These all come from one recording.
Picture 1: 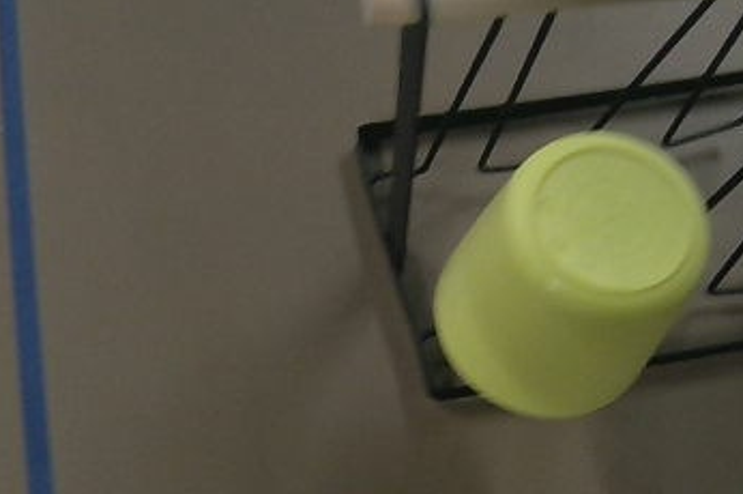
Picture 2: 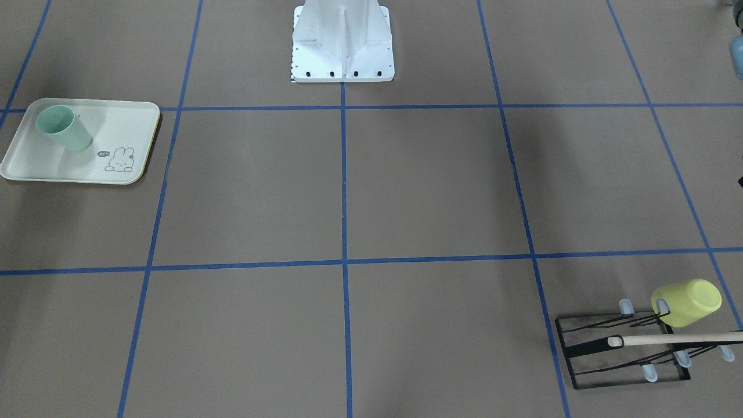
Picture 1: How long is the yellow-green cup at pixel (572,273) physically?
9.7 cm
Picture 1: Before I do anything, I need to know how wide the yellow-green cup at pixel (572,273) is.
6.4 cm
